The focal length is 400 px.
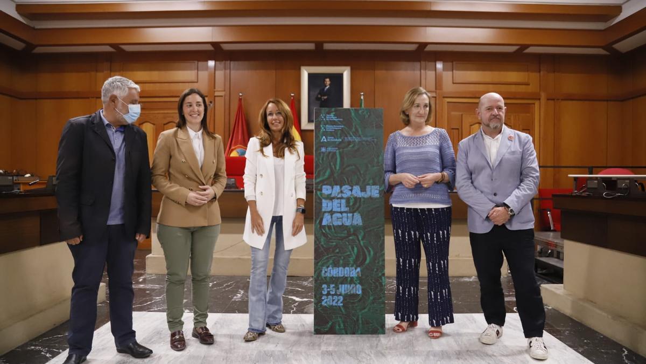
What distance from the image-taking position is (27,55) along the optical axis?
6.39 metres

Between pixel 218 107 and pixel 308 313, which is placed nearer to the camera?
pixel 308 313

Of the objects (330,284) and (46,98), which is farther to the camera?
(46,98)

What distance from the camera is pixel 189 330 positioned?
8.12ft

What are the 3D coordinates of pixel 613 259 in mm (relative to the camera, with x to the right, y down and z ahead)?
(1895, 502, 2633)

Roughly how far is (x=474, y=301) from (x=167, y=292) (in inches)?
96.9

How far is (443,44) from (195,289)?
5097 millimetres

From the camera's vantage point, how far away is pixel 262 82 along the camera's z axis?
20.6 ft

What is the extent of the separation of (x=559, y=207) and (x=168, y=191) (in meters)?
2.90

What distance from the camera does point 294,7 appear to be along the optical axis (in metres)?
5.34

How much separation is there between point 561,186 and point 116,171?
652cm

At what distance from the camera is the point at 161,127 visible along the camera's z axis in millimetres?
6367

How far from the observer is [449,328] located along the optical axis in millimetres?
2490

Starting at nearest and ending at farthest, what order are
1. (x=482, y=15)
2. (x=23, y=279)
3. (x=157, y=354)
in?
(x=157, y=354), (x=23, y=279), (x=482, y=15)

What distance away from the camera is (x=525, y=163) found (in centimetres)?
218

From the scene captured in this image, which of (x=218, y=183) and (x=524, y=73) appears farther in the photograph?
(x=524, y=73)

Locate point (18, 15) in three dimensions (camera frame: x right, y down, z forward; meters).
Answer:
(-4.23, -2.31, 5.60)

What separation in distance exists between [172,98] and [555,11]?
18.7 feet

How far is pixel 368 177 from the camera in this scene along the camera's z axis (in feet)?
7.70

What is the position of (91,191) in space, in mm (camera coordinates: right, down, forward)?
(-1107, 44, 1927)

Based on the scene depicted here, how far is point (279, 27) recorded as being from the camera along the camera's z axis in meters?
5.66

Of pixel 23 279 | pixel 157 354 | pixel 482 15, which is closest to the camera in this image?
pixel 157 354

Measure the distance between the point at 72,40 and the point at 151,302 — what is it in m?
4.48
